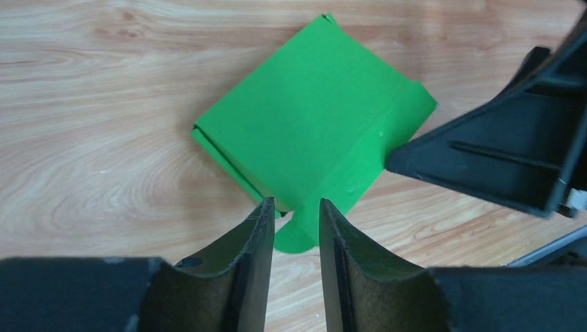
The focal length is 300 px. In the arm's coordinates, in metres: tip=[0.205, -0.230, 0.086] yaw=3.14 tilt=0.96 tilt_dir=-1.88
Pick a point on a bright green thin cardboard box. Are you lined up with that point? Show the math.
Bright green thin cardboard box: pixel (300, 133)
Going straight down, the gripper lands at: (286, 201)
Gap right in the image ≈ 0.013 m
Gap up in the image ≈ 0.039 m
Image right, in the arm's axes = (cos(yaw), sin(yaw)) = (cos(3.14), sin(3.14)) = (-1.000, 0.002)
Image up, in the arm's axes = (-sin(yaw), cos(yaw)) = (-0.002, -1.000)
Move = gap right × image right + gap up × image up = 0.013 × (-1.000, 0.002) + 0.039 × (-0.002, -1.000) = (-0.013, -0.039) m
Goal = tip + move = (0.205, -0.230) + (-0.013, -0.039) = (0.192, -0.269) m
Distance to move = √((-0.013)² + (-0.039)²) = 0.041 m
Lined up (within 0.02 m)? 0.041 ≥ 0.02, so no
